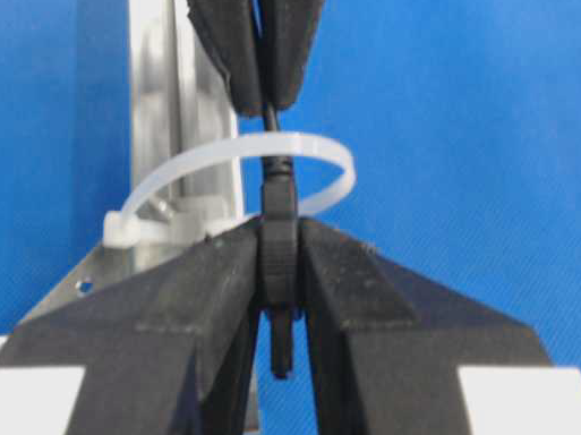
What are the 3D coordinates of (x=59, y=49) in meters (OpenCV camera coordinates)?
(-0.076, -0.055, 0.233)

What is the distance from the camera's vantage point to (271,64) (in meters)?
0.14

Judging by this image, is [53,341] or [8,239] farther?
[8,239]

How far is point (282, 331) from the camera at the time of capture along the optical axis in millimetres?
143

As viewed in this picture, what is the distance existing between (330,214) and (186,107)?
0.173 feet

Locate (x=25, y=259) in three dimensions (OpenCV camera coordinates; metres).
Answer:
(-0.075, 0.012, 0.203)

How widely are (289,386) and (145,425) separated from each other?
0.13 meters

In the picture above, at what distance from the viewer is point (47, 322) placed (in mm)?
78

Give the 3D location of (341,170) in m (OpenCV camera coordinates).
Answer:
(0.015, -0.014, 0.219)

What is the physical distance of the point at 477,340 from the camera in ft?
0.24

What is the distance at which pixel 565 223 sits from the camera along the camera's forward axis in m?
0.21

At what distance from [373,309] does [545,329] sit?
13.3 cm

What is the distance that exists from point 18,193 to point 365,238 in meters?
0.10

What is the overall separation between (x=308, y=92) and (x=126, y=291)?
0.492ft

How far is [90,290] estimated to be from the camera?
0.584ft

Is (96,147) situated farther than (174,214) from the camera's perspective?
Yes

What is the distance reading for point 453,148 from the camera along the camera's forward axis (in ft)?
0.74

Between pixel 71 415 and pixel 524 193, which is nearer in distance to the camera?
pixel 71 415

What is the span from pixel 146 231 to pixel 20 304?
0.05 meters

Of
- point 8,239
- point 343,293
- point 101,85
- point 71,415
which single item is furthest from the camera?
point 101,85

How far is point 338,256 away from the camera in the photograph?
116 millimetres

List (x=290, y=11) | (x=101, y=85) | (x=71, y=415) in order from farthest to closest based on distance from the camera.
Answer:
(x=101, y=85), (x=290, y=11), (x=71, y=415)

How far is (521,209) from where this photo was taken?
0.711 feet
